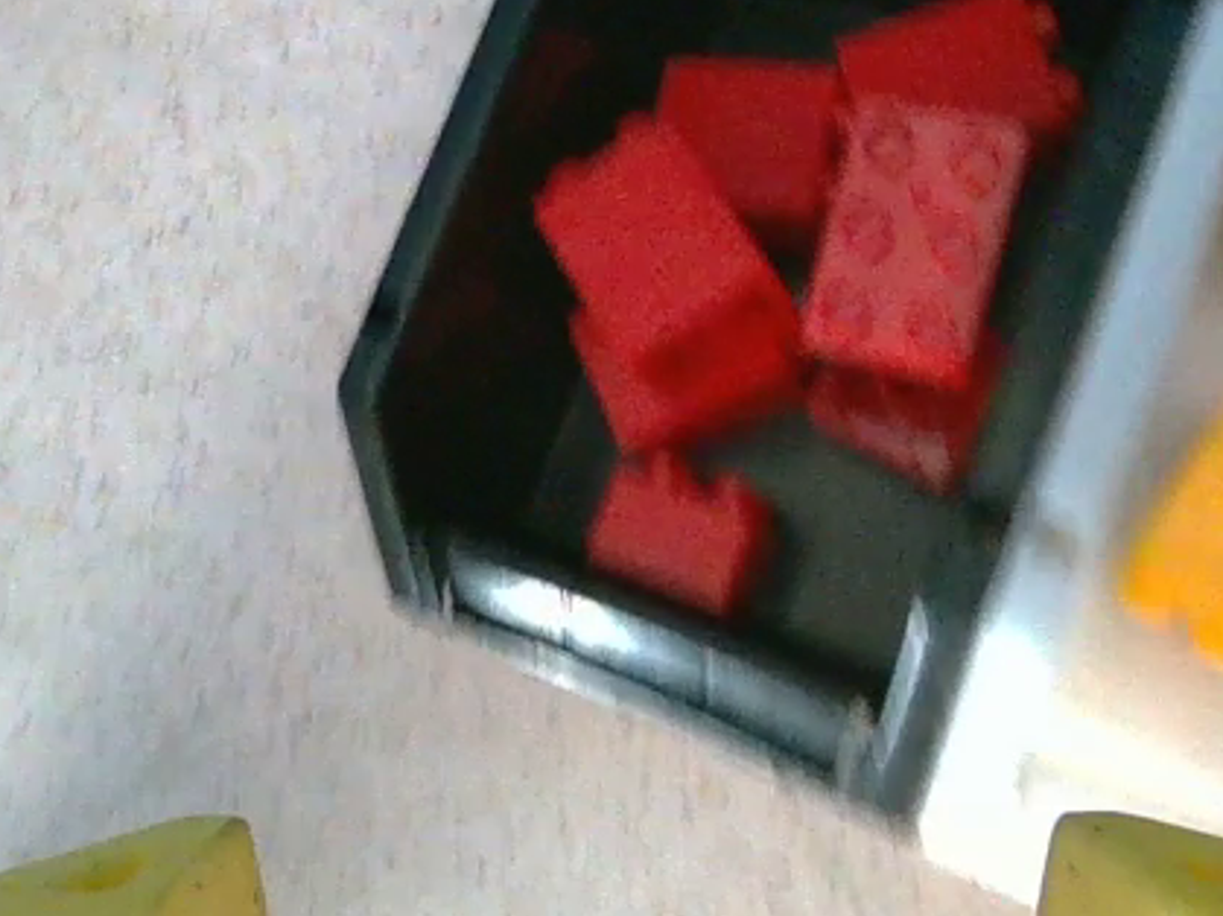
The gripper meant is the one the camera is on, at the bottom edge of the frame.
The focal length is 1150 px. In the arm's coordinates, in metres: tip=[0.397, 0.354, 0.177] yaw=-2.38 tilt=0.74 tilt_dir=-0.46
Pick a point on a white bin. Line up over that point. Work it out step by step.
White bin: pixel (1145, 336)
Where the gripper would land: (852, 784)
Gap right in the picture ≈ 0.052 m
Gap up in the picture ≈ 0.066 m
Picture right, in the arm's axes = (cos(yaw), sin(yaw)) = (cos(-2.38), sin(-2.38)) = (-0.724, -0.690)
Picture up, in the arm's axes = (-sin(yaw), cos(yaw)) = (0.690, -0.724)
Move = gap right × picture right + gap up × picture up = 0.052 × (-0.724, -0.690) + 0.066 × (0.690, -0.724) = (0.008, -0.084) m
Target = tip + move = (0.397, 0.354) + (0.008, -0.084) = (0.405, 0.270) m
Length of the move = √(0.008² + (-0.084)²) = 0.084 m
Lined up already (within 0.02 m)? 0.084 ≥ 0.02, so no
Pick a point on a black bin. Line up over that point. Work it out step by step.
Black bin: pixel (459, 363)
Where the gripper would land: (852, 784)
Gap right in the picture ≈ -0.071 m
Gap up in the picture ≈ 0.082 m
Picture right, in the arm's axes = (cos(yaw), sin(yaw)) = (cos(-2.38), sin(-2.38)) = (-0.724, -0.690)
Picture up, in the arm's axes = (-sin(yaw), cos(yaw)) = (0.690, -0.724)
Move = gap right × picture right + gap up × picture up = -0.071 × (-0.724, -0.690) + 0.082 × (0.690, -0.724) = (0.108, -0.010) m
Target = tip + move = (0.397, 0.354) + (0.108, -0.010) = (0.505, 0.344) m
Length of the move = √(0.108² + (-0.010)²) = 0.108 m
Lined up already (within 0.02 m)? 0.108 ≥ 0.02, so no
